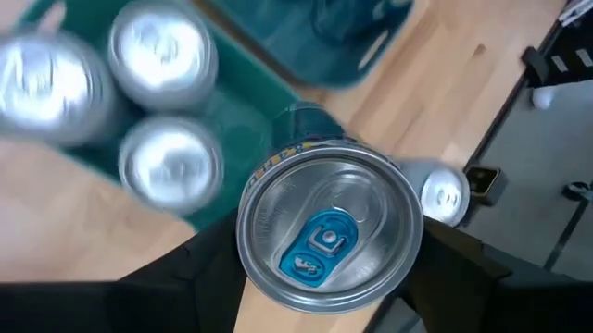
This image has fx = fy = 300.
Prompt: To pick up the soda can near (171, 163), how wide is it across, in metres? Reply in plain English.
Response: The width of the soda can near (171, 163) is 0.063 metres.

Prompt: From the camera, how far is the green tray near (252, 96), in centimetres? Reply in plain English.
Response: The green tray near (252, 96) lies at roughly 29.7 centimetres from the camera.

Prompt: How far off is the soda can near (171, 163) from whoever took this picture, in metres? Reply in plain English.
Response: The distance from the camera to the soda can near (171, 163) is 0.186 metres.

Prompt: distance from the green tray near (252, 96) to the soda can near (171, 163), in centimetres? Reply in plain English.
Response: In the real scene, the green tray near (252, 96) and the soda can near (171, 163) are separated by 13.4 centimetres, point to point.

